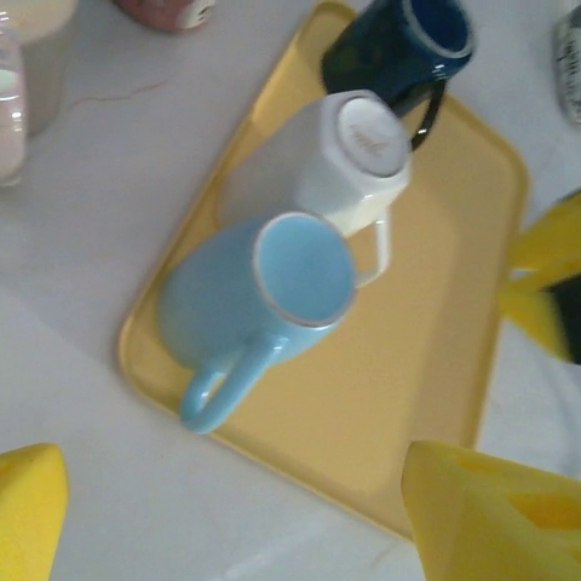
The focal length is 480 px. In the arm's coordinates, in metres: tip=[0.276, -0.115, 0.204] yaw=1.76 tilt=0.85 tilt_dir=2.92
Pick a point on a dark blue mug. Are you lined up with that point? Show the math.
Dark blue mug: at (404, 47)
Spot straight below the gripper: (92, 450)
Gap right in the image ~ 0.180 m
Gap up in the image ~ 0.267 m
Image right, in the arm's axes = (cos(yaw), sin(yaw)) = (cos(1.76), sin(1.76)) = (-0.188, 0.982)
Image up, in the arm's axes = (-sin(yaw), cos(yaw)) = (-0.982, -0.188)
Move = gap right * image right + gap up * image up = 0.180 * (-0.188, 0.982) + 0.267 * (-0.982, -0.188) = (-0.296, 0.127) m
Target = tip + move = (0.276, -0.115) + (-0.296, 0.127) = (-0.020, 0.012) m
Distance to move = sqrt((-0.296)**2 + 0.127**2) = 0.322 m
Lined up (within 0.02 m)? 0.322 >= 0.02, so no
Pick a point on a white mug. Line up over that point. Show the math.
White mug: at (338, 162)
Spot straight below the gripper: (92, 450)
Gap right in the image ~ 0.092 m
Gap up in the image ~ 0.136 m
Image right, in the arm's axes = (cos(yaw), sin(yaw)) = (cos(1.76), sin(1.76)) = (-0.188, 0.982)
Image up, in the arm's axes = (-sin(yaw), cos(yaw)) = (-0.982, -0.188)
Move = gap right * image right + gap up * image up = 0.092 * (-0.188, 0.982) + 0.136 * (-0.982, -0.188) = (-0.151, 0.065) m
Target = tip + move = (0.276, -0.115) + (-0.151, 0.065) = (0.125, -0.050) m
Distance to move = sqrt((-0.151)**2 + 0.065**2) = 0.164 m
Already lined up (within 0.02 m)? 0.164 >= 0.02, so no
